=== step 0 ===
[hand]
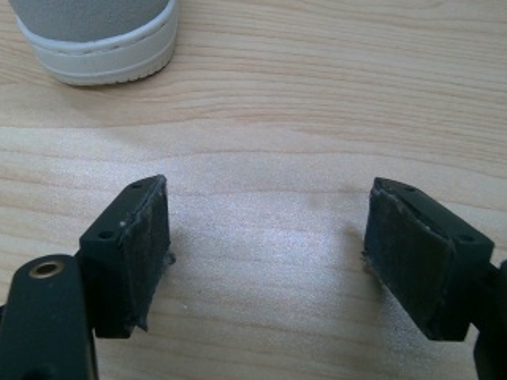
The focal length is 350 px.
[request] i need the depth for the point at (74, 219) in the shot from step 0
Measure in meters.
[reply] 0.109
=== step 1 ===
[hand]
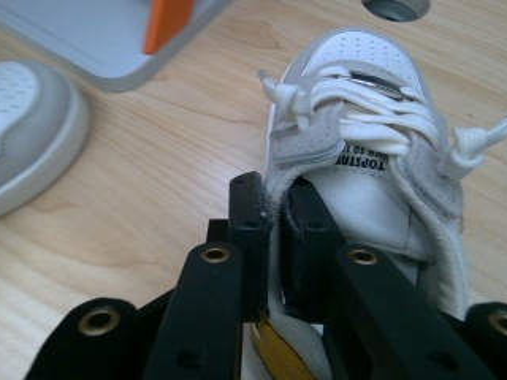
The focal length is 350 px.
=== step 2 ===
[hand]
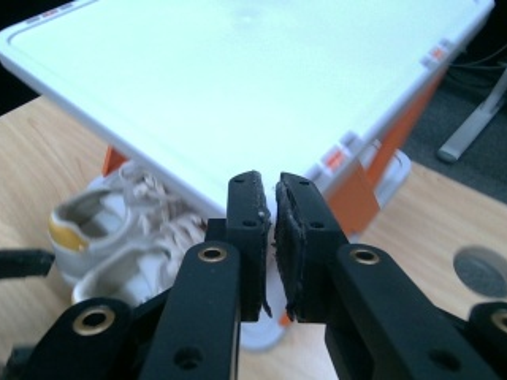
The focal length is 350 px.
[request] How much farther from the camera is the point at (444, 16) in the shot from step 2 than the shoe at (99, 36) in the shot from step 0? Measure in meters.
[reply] 0.110
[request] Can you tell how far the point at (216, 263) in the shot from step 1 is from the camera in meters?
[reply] 0.069
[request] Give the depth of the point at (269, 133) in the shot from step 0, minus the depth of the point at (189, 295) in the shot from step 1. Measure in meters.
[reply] 0.069
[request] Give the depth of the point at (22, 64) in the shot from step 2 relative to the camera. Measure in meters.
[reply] 0.195
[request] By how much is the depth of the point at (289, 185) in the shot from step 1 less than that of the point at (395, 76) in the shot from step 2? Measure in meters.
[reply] 0.091
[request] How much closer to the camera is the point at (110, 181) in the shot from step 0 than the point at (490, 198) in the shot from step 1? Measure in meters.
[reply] 0.067
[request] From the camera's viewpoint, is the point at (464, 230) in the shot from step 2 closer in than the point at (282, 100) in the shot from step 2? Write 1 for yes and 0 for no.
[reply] 0
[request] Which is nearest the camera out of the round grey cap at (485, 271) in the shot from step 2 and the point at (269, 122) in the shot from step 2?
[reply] point at (269, 122) in the shot from step 2
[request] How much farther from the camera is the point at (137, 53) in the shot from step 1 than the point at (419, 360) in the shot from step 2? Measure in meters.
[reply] 0.164
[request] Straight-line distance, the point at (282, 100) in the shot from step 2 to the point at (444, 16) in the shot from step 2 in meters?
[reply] 0.136
